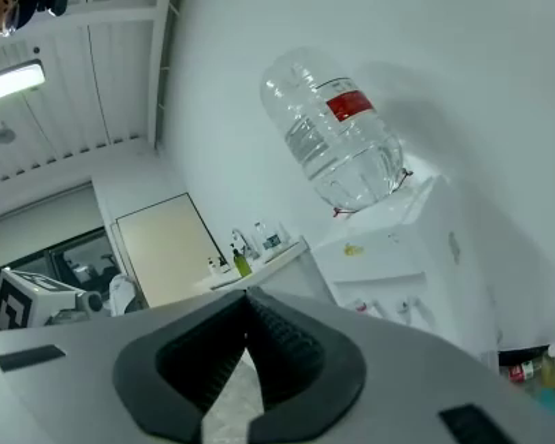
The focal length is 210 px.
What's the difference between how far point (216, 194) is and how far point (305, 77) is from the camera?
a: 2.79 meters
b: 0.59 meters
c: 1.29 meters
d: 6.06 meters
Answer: c
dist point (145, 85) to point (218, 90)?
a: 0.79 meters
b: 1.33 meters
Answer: b
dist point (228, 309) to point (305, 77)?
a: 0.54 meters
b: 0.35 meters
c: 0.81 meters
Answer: a
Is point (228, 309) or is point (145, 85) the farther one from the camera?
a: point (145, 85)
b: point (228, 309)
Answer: a
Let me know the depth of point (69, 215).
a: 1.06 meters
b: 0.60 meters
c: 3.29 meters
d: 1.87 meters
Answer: d
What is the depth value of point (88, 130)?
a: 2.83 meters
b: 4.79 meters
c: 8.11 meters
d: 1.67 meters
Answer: d
